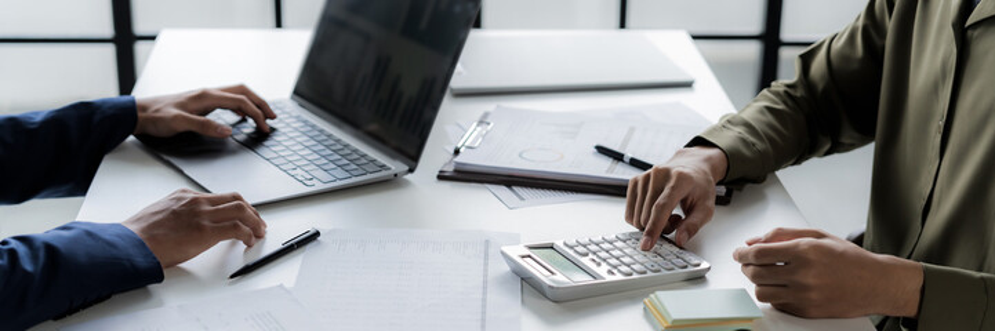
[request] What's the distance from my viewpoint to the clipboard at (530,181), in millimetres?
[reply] The clipboard at (530,181) sits 1590 mm from the camera.
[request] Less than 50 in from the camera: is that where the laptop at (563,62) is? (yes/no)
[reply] No.
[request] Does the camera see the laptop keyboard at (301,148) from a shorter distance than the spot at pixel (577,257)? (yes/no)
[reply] No.
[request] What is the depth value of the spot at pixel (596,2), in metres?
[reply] The spot at pixel (596,2) has a depth from the camera of 2.694 m.
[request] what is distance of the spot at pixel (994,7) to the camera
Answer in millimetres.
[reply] Looking through the camera, the spot at pixel (994,7) is about 1487 mm away.
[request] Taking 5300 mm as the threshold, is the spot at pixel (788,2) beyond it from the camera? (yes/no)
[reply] No.
